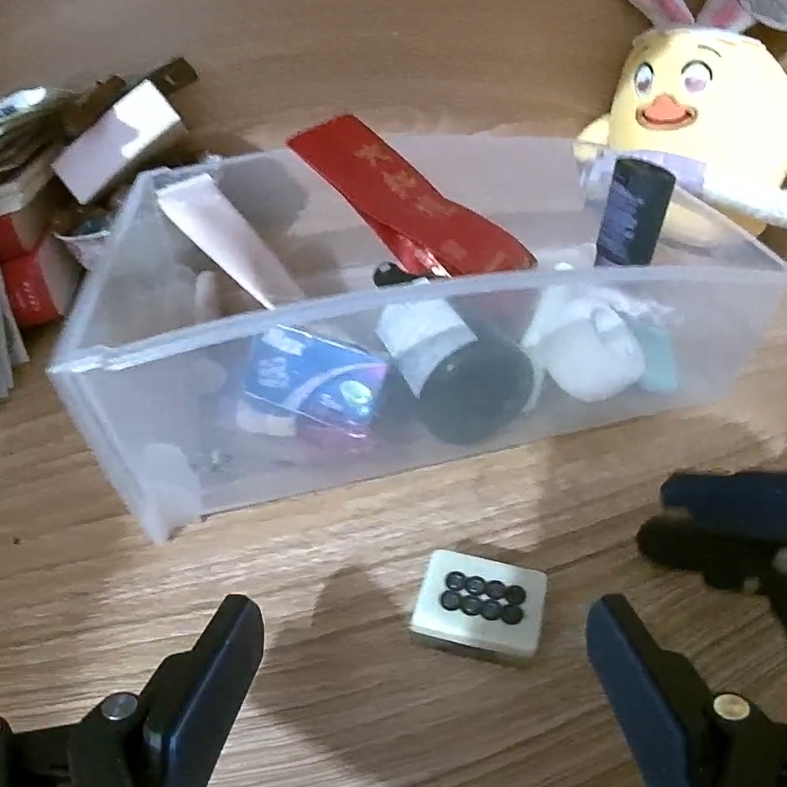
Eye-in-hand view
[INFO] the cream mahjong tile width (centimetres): 3.4
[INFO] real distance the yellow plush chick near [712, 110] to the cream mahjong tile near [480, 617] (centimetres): 33.4
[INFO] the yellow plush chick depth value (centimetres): 23.4
